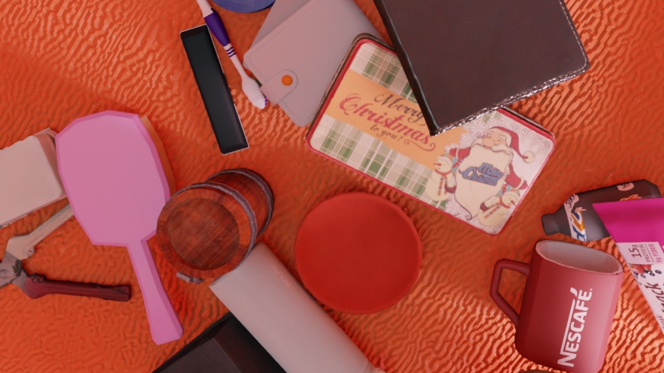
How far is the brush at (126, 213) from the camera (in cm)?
70.0
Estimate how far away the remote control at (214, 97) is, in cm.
69.6
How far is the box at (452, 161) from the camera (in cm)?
65.9
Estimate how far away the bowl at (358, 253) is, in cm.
70.5
